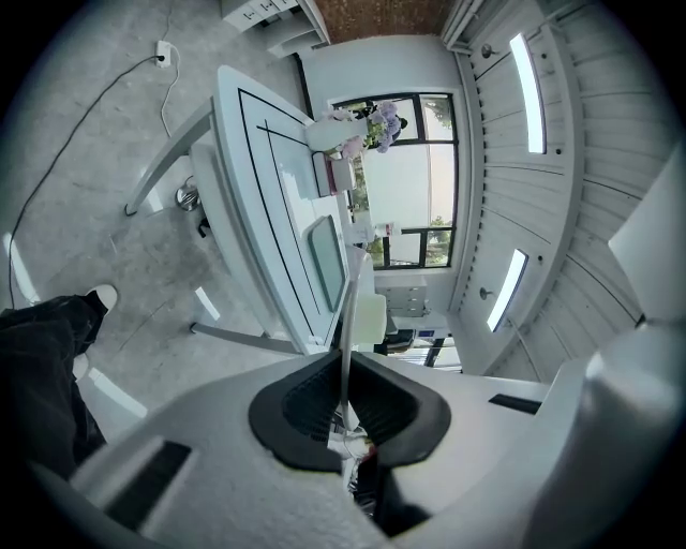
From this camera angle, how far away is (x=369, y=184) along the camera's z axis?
295.1 cm

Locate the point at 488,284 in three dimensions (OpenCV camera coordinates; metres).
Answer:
(2.661, 0.228, 2.364)

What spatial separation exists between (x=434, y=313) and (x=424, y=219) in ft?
8.171

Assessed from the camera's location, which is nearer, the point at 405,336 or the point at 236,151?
the point at 236,151

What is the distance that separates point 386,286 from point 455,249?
5.907 ft

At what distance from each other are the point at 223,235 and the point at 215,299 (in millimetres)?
732

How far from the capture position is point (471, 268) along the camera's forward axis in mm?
2995

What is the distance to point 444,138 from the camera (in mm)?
2175

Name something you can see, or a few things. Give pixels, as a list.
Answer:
- white plate (347, 322)

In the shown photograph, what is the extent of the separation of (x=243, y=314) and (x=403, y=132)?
3.601 meters

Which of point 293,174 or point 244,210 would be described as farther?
point 293,174

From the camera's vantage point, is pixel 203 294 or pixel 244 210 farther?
pixel 203 294

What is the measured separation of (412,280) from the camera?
330.6 centimetres

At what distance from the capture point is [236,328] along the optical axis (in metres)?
1.003

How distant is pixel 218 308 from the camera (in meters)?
0.880

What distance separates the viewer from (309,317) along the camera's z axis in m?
0.446

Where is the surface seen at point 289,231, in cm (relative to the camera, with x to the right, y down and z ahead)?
(-12.5, -9.9, 37.2)

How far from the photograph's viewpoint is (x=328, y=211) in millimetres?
648
